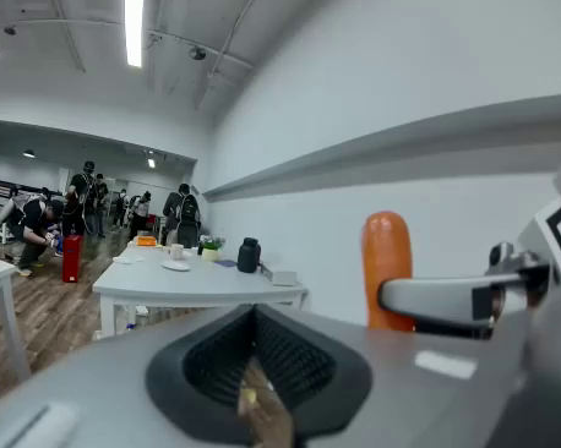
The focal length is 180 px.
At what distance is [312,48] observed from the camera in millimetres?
1024

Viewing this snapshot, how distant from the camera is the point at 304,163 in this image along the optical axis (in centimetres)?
113.8

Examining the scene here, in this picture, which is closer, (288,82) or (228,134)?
(288,82)

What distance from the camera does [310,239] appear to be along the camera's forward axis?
3.599 feet

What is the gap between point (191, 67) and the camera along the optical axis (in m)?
1.966

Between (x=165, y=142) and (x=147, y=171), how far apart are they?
2.350 meters

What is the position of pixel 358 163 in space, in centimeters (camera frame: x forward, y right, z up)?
(91.1, 40.6, 30.4)

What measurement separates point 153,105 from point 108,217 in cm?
343.4

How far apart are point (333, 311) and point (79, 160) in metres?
6.405

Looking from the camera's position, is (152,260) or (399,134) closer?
(399,134)

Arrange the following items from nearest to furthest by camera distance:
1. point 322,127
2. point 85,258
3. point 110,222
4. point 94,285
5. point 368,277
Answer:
point 368,277, point 94,285, point 322,127, point 85,258, point 110,222

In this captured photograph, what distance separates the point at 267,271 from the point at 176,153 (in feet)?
9.446

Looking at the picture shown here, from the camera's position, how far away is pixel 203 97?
254.7 centimetres

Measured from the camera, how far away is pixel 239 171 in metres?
1.727

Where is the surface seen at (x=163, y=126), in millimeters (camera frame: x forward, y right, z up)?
(2585, -2017, 1737)

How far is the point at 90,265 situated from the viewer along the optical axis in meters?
1.867

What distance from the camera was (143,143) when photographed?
241.6cm

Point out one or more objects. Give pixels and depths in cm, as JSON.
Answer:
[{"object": "sausage", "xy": [386, 268], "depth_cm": 14.6}]
